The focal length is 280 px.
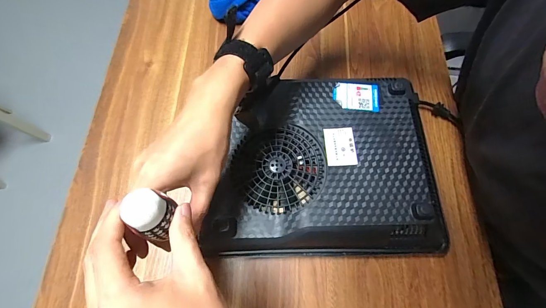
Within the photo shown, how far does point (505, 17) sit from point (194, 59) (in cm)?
43.4

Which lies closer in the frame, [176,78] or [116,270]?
[116,270]

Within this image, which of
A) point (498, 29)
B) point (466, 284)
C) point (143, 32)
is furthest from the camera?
point (143, 32)

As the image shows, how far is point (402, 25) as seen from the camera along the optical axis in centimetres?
52.7

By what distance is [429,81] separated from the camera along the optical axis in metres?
0.500

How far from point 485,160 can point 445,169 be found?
0.092 metres

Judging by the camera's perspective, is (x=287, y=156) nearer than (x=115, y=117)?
Yes

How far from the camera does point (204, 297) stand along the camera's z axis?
18.5 cm

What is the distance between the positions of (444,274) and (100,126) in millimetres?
553

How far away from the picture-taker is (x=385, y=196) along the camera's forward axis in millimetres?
365

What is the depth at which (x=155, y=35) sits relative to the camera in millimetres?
534

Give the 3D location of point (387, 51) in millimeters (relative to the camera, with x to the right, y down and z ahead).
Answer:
(208, -186, 518)

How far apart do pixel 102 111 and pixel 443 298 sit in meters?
0.576

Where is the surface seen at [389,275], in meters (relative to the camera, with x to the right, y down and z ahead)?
(0.154, 0.160, 0.377)

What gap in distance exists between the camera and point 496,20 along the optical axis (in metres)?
0.278

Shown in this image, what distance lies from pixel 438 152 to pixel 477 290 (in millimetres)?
195

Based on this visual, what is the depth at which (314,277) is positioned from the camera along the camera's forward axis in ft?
1.230

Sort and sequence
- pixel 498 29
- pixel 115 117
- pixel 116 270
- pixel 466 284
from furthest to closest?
1. pixel 115 117
2. pixel 466 284
3. pixel 498 29
4. pixel 116 270

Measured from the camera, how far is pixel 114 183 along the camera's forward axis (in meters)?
0.422

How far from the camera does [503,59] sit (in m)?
0.278

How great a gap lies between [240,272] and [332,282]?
0.398 feet

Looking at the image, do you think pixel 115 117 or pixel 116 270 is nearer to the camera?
pixel 116 270

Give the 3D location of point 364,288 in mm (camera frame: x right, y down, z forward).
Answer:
(120, 175, 371)
